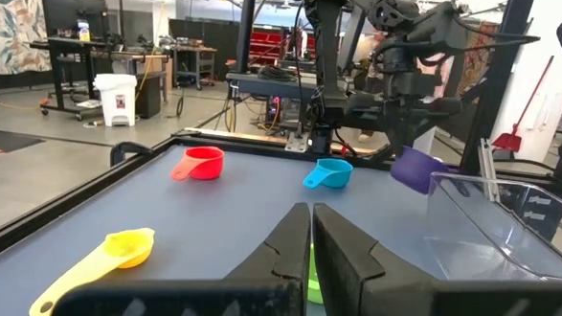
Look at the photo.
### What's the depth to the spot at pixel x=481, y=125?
0.699 metres

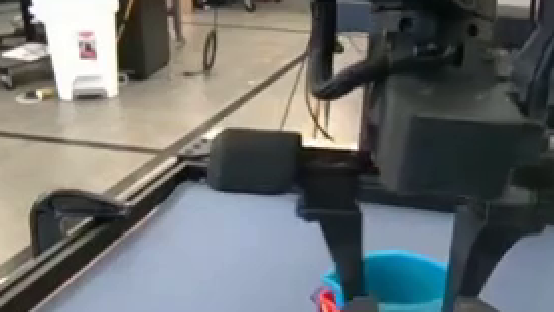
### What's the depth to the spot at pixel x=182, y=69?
4.741 metres

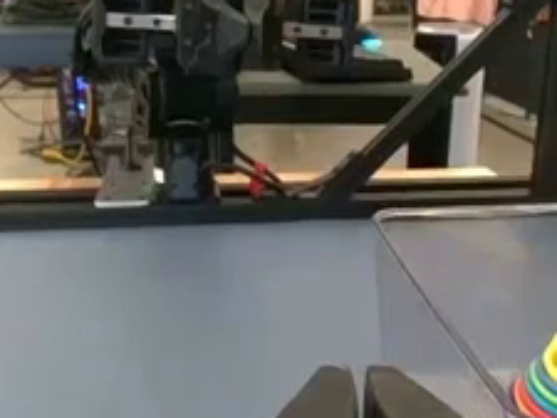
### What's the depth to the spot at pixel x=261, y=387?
0.468 metres

